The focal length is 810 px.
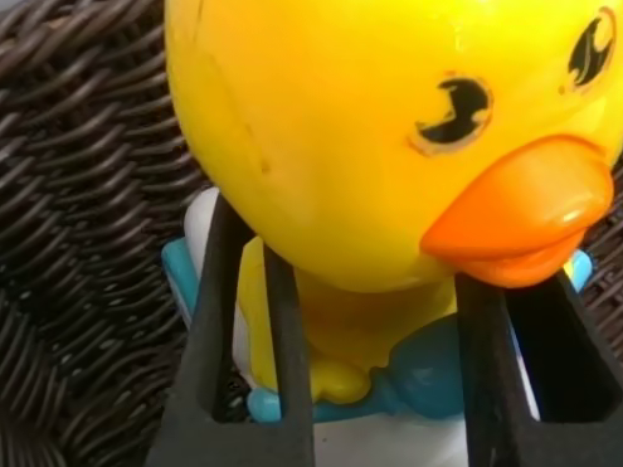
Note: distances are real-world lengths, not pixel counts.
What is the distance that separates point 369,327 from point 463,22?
7.4 cm

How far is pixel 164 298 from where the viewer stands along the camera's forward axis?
8.99 inches

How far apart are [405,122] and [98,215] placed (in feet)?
0.423

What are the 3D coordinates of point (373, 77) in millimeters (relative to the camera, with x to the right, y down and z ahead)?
(6, -15, 78)

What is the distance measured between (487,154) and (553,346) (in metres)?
0.039

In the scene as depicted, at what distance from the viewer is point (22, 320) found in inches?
7.66

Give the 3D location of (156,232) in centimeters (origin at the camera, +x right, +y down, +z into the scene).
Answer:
(-4.0, 0.0, 21.0)

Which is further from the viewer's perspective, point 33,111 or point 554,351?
point 33,111

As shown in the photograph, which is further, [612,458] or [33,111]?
[33,111]

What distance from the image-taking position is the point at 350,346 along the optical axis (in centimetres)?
14.2

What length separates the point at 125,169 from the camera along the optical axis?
0.629 feet

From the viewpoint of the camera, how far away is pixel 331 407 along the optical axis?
0.150 metres

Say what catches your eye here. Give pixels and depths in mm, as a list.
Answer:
- duck (392, 20): 75 mm

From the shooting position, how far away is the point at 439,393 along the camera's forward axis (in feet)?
0.464

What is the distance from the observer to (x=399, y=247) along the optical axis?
0.341 ft

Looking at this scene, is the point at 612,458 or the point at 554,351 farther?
the point at 554,351

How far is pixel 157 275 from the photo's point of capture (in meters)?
0.222
